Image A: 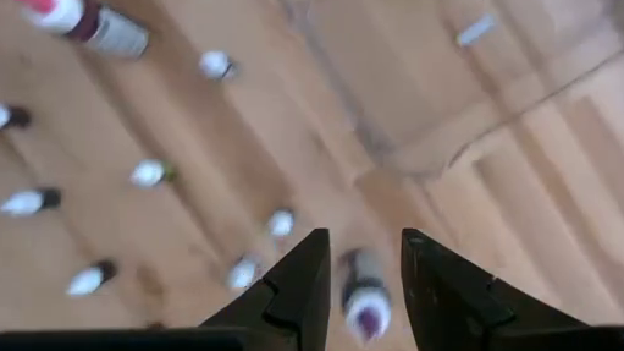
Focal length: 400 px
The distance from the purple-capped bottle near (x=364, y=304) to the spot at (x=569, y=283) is 21.3 centimetres.
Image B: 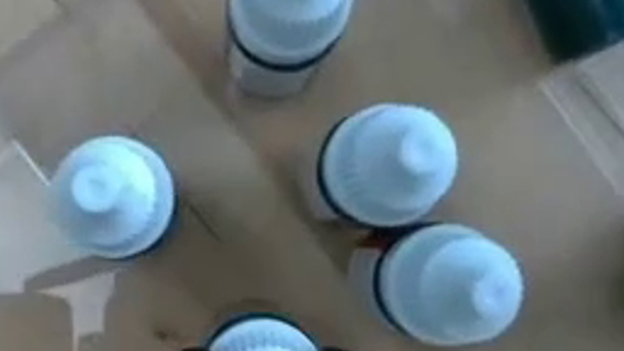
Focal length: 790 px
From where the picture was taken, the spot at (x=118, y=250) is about 10.9 centimetres away.
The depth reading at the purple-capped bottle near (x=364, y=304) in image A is 24.7 centimetres.
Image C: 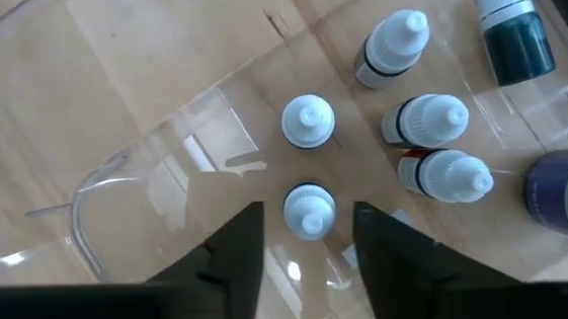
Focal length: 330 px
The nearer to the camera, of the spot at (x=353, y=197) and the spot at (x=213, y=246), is the spot at (x=213, y=246).
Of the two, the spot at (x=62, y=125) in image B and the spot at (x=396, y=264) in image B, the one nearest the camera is the spot at (x=396, y=264) in image B.
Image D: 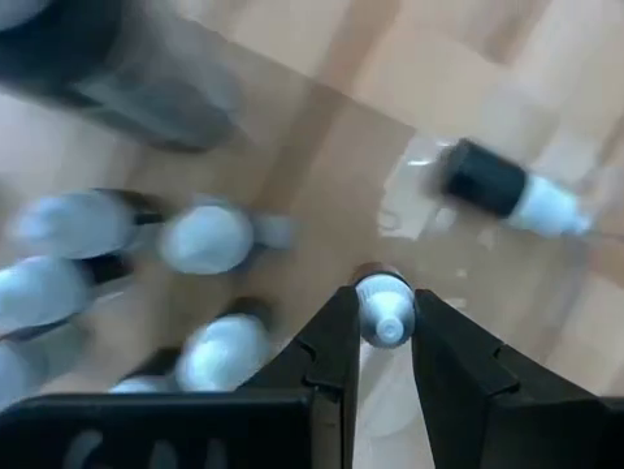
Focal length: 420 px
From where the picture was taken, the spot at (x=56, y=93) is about 7.3 centimetres away.
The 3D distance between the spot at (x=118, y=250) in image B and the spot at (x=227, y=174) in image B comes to 4.5 centimetres.
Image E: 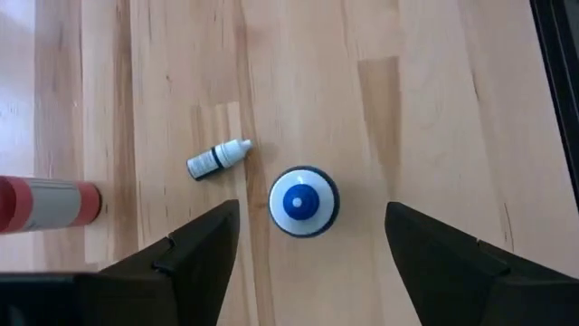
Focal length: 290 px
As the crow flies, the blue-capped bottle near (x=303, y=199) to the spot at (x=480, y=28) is 22.1 centimetres.
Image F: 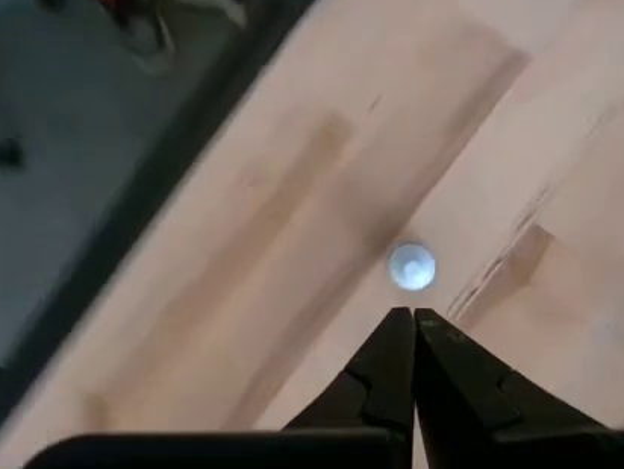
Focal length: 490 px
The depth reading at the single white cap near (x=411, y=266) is 19.1 centimetres.
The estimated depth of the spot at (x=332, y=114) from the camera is 22.0 centimetres.
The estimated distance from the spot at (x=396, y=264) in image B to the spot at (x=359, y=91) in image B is 4.9 centimetres.
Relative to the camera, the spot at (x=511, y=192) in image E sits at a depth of 21.5 centimetres.
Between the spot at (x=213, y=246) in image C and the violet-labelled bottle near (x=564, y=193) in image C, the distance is 12.6 centimetres.
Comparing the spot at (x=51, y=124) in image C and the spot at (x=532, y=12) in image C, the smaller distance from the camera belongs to the spot at (x=532, y=12) in image C.
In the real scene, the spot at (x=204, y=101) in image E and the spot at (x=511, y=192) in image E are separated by 24.6 centimetres, point to point.
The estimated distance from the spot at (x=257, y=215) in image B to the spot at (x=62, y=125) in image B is 4.1 centimetres.
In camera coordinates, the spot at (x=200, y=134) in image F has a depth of 22.9 centimetres.
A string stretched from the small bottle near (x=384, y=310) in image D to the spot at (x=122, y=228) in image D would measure 6.7 centimetres.
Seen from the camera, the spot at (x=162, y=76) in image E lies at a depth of 24.3 centimetres.
